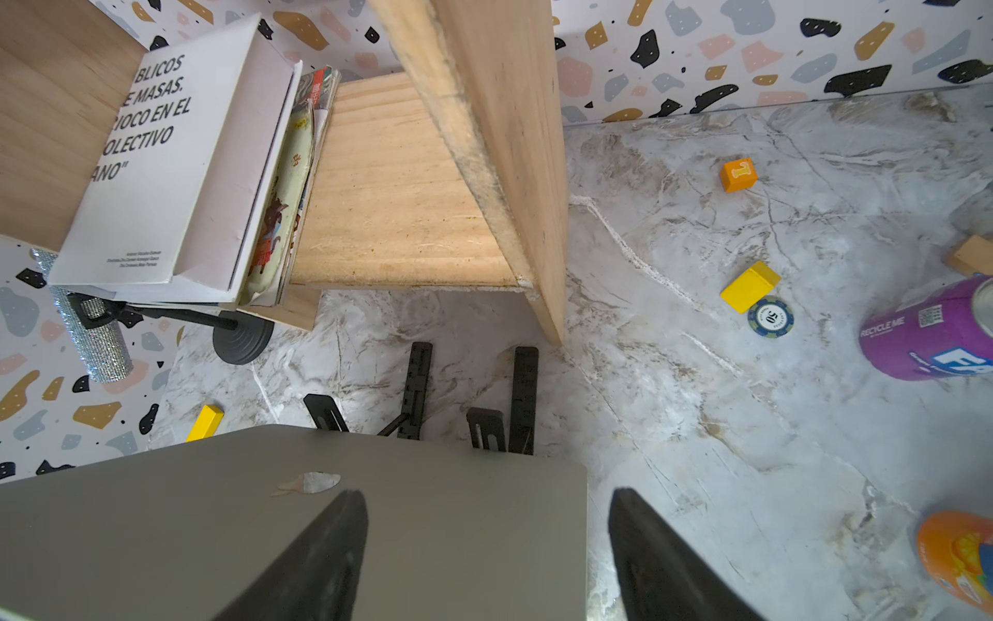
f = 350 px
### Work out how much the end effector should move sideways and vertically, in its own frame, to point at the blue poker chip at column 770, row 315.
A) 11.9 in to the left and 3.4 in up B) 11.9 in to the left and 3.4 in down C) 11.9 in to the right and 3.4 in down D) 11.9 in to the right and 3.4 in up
C

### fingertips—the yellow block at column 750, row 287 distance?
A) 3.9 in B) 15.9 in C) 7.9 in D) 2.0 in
B

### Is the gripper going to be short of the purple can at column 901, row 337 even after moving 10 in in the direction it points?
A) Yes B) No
B

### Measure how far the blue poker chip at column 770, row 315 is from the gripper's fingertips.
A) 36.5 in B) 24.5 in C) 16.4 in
C

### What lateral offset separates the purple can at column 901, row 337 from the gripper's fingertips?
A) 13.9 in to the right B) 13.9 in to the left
A

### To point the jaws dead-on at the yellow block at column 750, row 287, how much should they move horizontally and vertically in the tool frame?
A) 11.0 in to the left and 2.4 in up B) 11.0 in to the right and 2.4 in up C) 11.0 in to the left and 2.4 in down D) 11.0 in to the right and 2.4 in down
D

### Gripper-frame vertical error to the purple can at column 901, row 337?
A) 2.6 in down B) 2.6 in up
A

